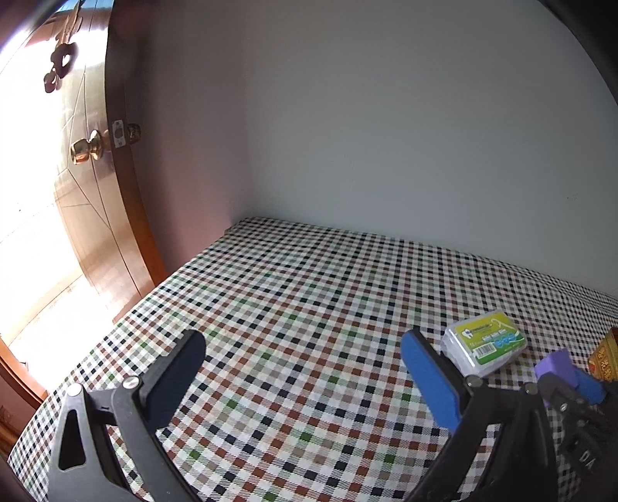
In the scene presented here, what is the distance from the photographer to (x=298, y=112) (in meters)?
0.298

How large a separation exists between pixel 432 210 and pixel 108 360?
0.433 meters

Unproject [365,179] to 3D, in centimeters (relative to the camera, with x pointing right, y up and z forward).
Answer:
(9.0, 11.9, 31.5)

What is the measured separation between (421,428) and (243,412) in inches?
4.88

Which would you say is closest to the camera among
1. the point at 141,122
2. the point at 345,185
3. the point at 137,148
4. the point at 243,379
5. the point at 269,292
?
the point at 243,379

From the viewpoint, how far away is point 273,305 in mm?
233

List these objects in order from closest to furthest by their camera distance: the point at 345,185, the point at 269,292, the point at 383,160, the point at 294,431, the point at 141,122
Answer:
1. the point at 294,431
2. the point at 269,292
3. the point at 383,160
4. the point at 345,185
5. the point at 141,122

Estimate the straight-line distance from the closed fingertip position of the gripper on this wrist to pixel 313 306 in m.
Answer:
0.100

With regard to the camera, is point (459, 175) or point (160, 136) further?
point (160, 136)

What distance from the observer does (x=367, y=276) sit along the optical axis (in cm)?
26.7

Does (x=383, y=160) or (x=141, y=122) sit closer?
(x=383, y=160)

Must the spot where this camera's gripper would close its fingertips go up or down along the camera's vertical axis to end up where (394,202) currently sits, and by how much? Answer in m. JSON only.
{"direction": "up", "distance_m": 0.121}

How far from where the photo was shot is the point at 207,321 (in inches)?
8.50

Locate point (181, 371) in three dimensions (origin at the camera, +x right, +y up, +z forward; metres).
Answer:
(-0.048, -0.043, 0.078)

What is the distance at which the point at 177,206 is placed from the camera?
0.505 m

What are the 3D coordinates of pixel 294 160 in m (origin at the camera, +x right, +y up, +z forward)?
(-0.011, 0.159, 0.344)

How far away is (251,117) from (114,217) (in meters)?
0.369

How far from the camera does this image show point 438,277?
256 millimetres

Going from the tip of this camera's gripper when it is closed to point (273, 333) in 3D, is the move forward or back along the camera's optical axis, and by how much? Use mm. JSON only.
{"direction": "forward", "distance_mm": 72}

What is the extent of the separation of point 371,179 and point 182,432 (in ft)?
1.166

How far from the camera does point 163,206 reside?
1.733 ft

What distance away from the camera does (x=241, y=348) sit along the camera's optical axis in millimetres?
188

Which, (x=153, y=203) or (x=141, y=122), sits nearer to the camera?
(x=141, y=122)

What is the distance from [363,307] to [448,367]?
15.3 centimetres

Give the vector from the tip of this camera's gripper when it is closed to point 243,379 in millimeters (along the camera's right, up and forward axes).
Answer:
(-45, -54, 32)

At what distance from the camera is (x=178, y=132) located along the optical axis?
1.290 feet

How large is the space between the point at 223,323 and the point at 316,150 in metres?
0.266
